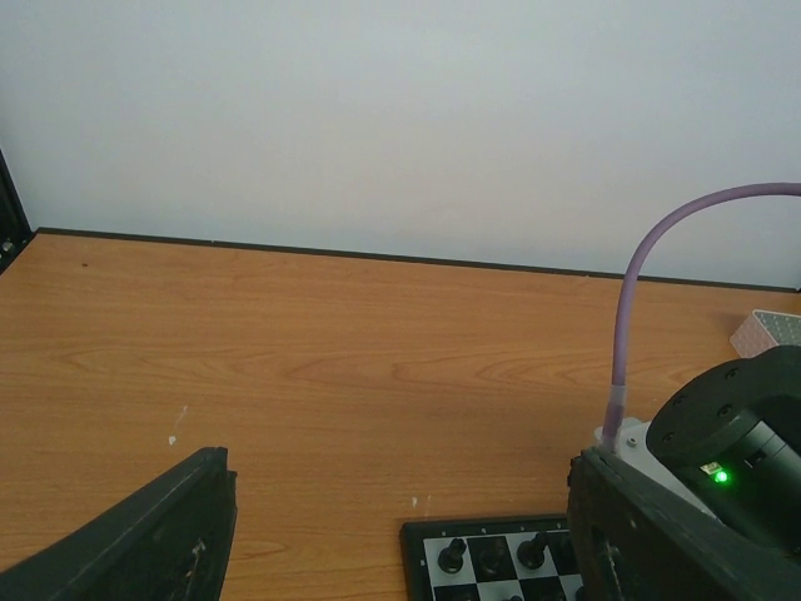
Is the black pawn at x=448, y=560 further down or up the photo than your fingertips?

down

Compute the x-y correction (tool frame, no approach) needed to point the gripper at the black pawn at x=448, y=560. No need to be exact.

3 cm right / 24 cm down

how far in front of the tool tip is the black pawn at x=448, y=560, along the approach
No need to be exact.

around 17 cm

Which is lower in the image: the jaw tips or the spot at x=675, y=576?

the spot at x=675, y=576

